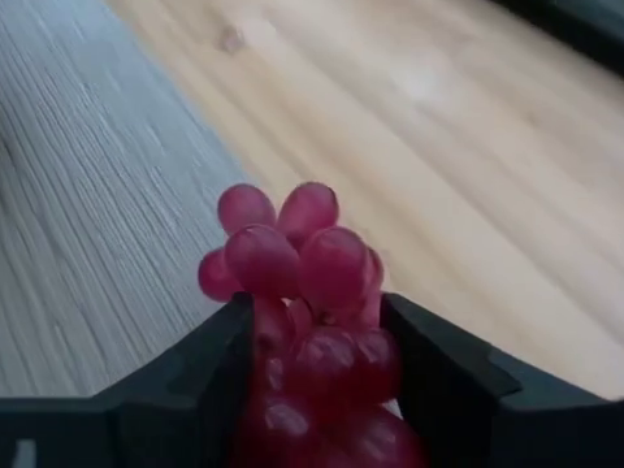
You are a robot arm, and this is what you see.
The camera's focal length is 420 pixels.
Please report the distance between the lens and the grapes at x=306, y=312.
Roughly 10.7 centimeters.
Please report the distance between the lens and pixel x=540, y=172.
Roughly 20.9 centimeters.
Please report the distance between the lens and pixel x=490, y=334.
Roughly 16.2 centimeters.
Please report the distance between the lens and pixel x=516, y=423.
Roughly 5.7 centimeters.
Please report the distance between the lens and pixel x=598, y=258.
Roughly 18.4 centimeters.
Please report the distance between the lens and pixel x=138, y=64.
Roughly 23.8 centimeters.
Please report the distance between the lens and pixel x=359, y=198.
Roughly 19.4 centimeters.
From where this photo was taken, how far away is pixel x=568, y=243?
Roughly 18.7 centimeters.
